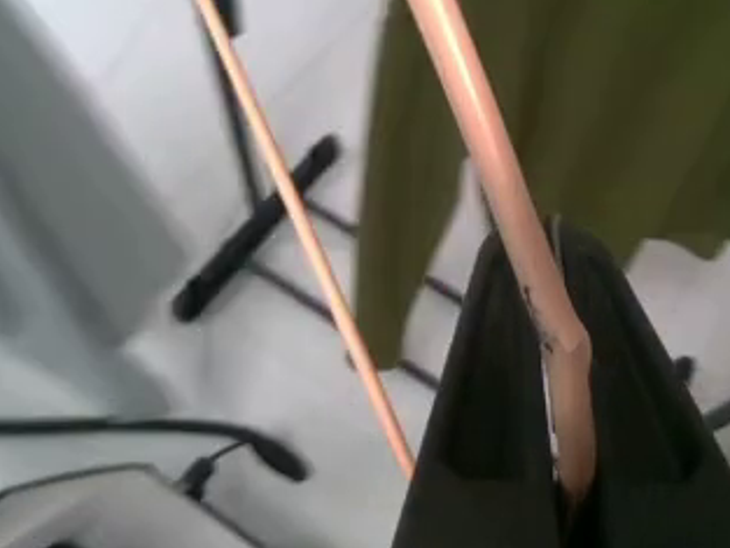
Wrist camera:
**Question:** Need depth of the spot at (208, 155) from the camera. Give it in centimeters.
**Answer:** 135.4 cm.

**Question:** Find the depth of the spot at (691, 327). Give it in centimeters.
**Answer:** 124.6 cm.

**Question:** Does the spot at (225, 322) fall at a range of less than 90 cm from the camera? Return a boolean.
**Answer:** False

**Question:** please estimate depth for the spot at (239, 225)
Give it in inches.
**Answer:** 51.0 in.

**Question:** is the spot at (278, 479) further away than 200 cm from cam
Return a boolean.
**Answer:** False

